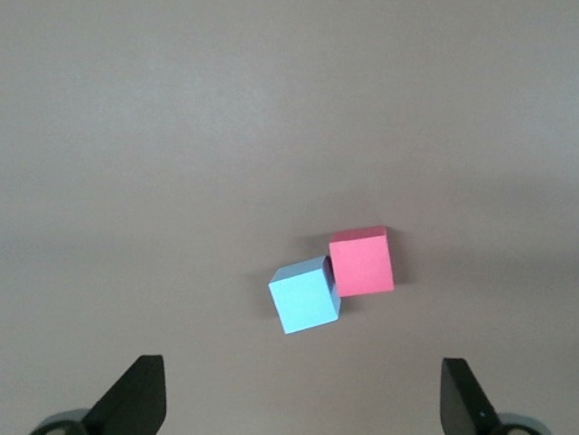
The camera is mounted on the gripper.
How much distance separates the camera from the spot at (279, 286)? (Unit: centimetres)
50.4
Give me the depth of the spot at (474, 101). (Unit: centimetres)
50.0
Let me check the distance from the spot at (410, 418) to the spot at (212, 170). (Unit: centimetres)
38.5
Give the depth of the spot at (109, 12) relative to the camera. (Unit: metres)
0.545
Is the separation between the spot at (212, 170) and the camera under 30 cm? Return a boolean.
false
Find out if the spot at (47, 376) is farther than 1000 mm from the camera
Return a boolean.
false
